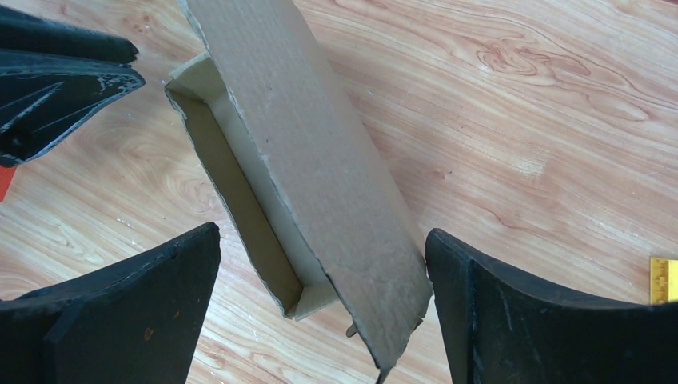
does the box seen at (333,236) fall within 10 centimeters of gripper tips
Yes.

